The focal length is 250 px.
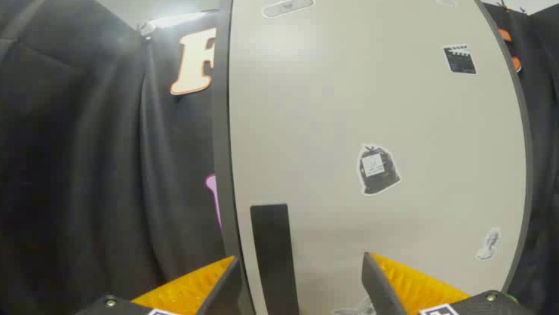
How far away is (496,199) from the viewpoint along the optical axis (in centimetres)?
19.0

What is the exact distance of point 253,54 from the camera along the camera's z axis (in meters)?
0.215

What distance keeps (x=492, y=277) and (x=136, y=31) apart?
4.388 feet

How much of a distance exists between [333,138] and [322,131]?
1.2 cm

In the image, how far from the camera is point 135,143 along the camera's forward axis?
741 mm

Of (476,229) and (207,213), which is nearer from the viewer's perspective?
(476,229)

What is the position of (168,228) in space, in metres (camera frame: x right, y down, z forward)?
(-0.361, 0.256, 0.710)

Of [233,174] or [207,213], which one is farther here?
[207,213]

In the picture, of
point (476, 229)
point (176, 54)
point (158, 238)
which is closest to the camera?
point (476, 229)

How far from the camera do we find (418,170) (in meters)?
0.200

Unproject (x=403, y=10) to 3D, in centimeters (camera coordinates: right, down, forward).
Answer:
(13.4, -19.2, 20.5)

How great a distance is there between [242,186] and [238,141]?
0.045 m

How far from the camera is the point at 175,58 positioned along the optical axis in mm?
825

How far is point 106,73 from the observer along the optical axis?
665 millimetres

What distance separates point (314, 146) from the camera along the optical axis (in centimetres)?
20.8

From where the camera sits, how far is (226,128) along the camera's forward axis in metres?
0.212

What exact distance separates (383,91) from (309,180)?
0.115m

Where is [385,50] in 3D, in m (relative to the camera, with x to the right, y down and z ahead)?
(0.101, -0.121, 0.205)

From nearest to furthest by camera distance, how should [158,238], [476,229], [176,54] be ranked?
1. [476,229]
2. [158,238]
3. [176,54]

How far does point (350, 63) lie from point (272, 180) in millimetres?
141

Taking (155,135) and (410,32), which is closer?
(410,32)

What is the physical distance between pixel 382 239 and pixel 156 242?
29.58 inches

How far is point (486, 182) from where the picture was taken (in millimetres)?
192
